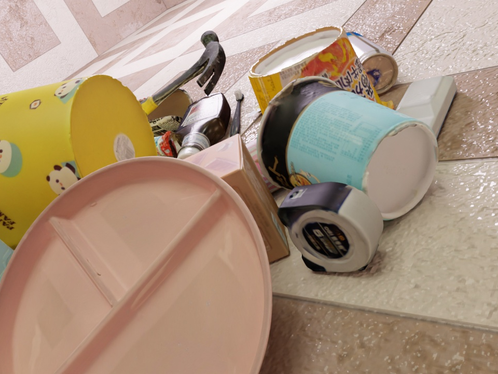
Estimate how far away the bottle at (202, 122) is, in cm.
70.5
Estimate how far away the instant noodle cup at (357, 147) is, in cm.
39.9
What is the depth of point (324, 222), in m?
0.33
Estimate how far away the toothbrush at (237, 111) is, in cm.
74.8
